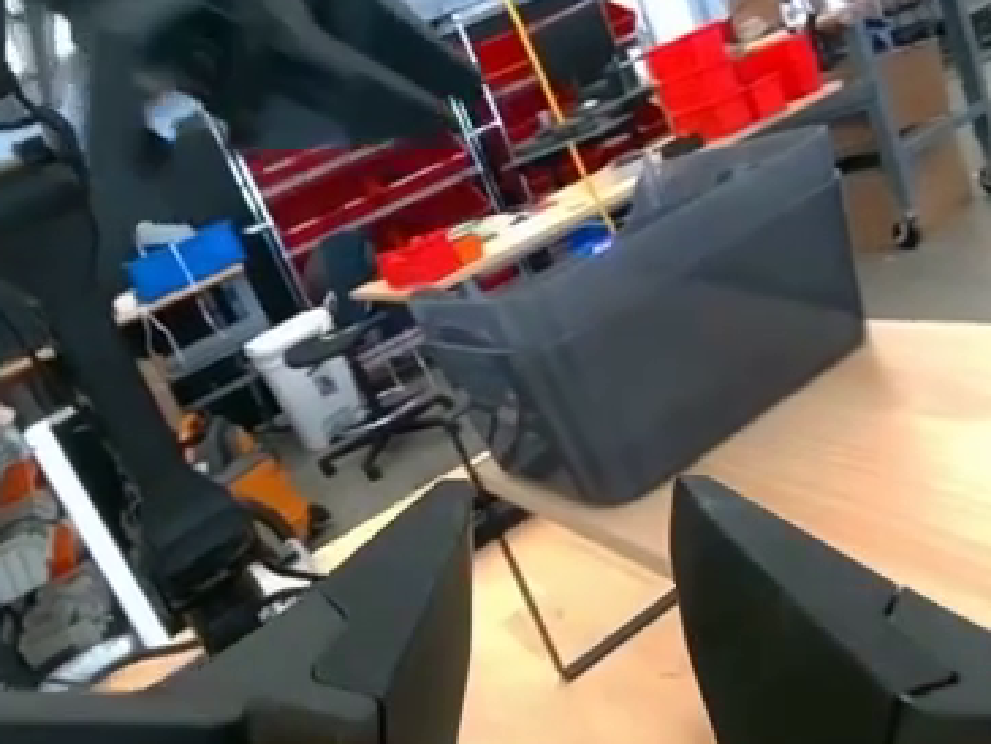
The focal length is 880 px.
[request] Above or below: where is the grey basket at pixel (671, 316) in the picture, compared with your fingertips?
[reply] The grey basket at pixel (671, 316) appears above the fingertips in the picture.
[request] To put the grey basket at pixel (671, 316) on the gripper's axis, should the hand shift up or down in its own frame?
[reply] Shift down.
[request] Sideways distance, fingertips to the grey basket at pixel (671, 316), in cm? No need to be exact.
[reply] From here, 7 cm to the right.
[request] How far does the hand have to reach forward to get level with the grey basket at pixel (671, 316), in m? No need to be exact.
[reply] Approximately 0.26 m.
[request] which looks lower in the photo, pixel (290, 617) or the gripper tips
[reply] In the photo, pixel (290, 617) appears lower than the gripper tips.
